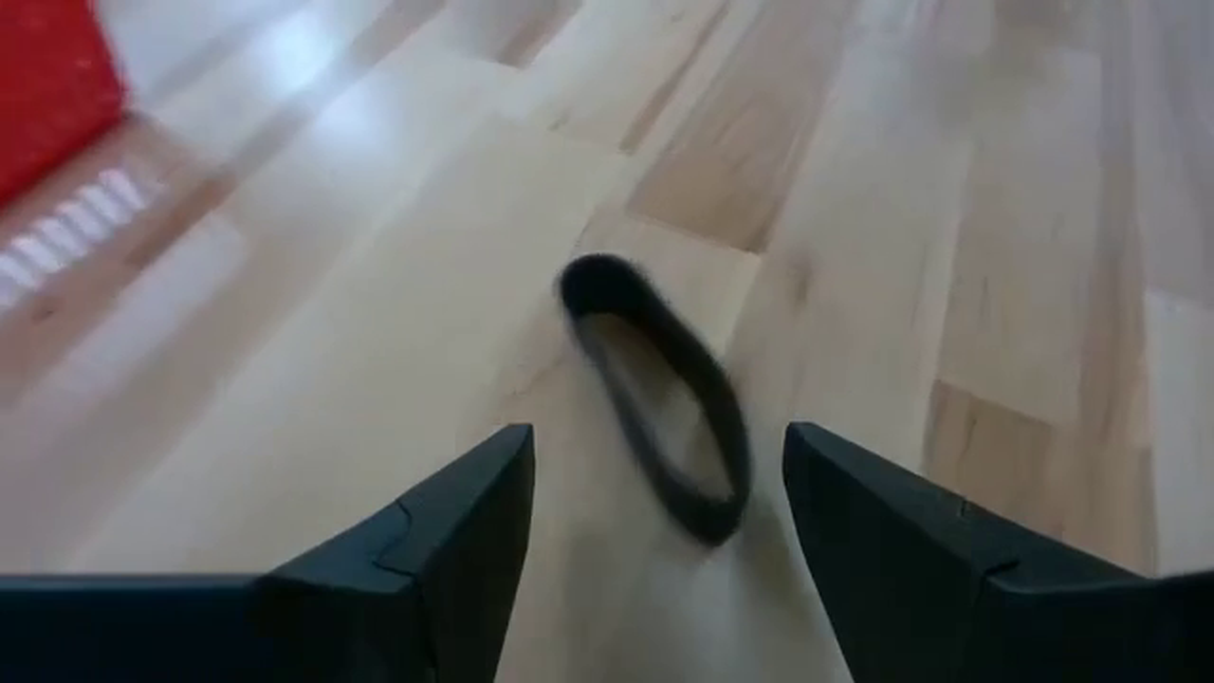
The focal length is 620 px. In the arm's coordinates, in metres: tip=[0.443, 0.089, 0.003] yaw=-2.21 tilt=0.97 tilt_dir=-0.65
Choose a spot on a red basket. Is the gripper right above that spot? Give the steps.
Red basket: pixel (61, 88)
Spot straight below the gripper: (663, 475)
Gap right in the picture ~ -0.150 m
Gap up in the picture ~ 0.096 m
Picture right, in the arm's axes = (cos(yaw), sin(yaw)) = (cos(-2.21), sin(-2.21)) = (-0.597, -0.803)
Picture up, in the arm's axes = (-sin(yaw), cos(yaw)) = (0.803, -0.597)
Move = gap right * picture right + gap up * picture up = -0.150 * (-0.597, -0.803) + 0.096 * (0.803, -0.597) = (0.167, 0.063) m
New position = tip + move = (0.443, 0.089) + (0.167, 0.063) = (0.610, 0.152) m
Distance to move = sqrt(0.167**2 + 0.063**2) = 0.178 m
Lined up (within 0.02 m)? 0.178 >= 0.02, so no
